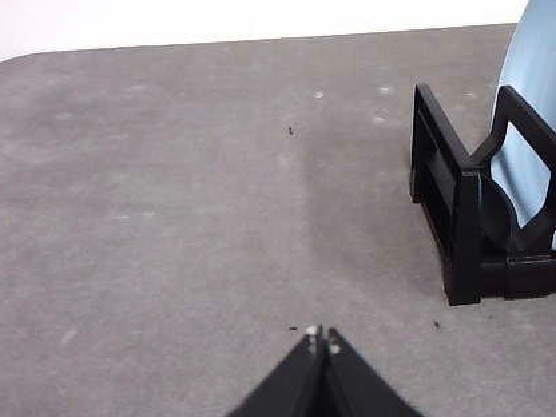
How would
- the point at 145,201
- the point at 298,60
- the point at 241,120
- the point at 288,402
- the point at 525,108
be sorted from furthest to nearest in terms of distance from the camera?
1. the point at 298,60
2. the point at 241,120
3. the point at 145,201
4. the point at 525,108
5. the point at 288,402

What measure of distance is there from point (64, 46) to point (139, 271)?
50.3 cm

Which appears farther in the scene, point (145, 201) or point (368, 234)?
point (145, 201)

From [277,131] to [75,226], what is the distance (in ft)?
0.614

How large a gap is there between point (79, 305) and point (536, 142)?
262mm

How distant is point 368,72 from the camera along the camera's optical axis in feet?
2.058

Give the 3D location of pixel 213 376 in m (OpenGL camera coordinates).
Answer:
(-0.030, -0.078, -0.284)

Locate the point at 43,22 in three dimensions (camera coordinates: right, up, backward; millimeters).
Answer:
(-277, 221, -754)

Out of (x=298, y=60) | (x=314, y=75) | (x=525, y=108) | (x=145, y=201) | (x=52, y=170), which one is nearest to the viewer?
(x=525, y=108)

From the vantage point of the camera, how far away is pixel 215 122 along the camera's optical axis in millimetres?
546

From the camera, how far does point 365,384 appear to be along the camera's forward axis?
10.0cm

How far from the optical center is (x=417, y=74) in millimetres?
613

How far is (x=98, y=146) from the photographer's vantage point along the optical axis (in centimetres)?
51.8

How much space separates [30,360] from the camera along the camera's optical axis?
0.305 m

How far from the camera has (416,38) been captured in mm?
718

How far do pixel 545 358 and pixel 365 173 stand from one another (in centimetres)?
20.4

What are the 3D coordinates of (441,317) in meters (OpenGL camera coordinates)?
(0.084, -0.056, -0.304)

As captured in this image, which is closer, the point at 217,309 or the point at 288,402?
the point at 288,402

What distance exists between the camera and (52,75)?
690 mm

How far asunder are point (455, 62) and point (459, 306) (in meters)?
0.393

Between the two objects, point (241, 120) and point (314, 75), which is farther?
point (314, 75)

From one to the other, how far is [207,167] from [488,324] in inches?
9.92

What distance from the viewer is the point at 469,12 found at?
29.55 inches
